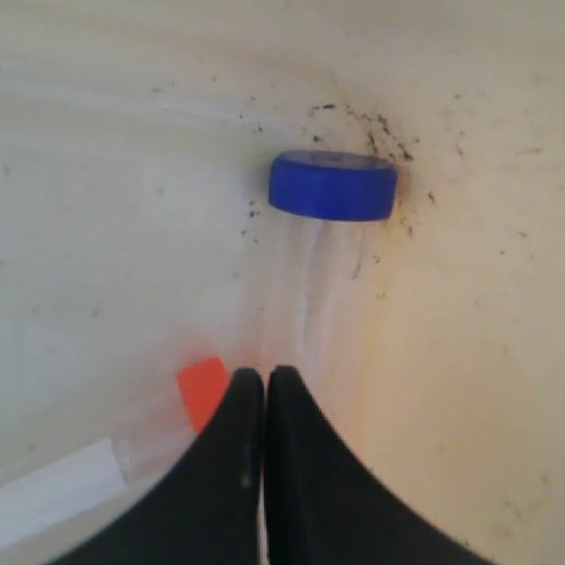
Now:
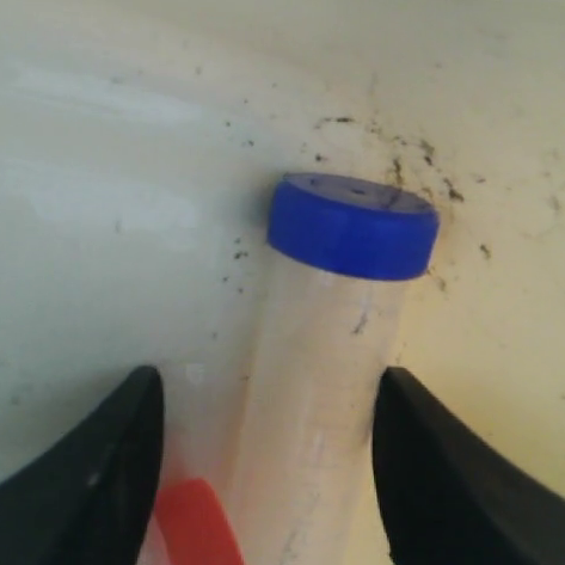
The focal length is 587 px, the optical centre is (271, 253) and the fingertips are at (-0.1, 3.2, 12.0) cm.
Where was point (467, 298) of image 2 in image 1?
[425, 237]
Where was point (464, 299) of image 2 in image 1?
[423, 239]
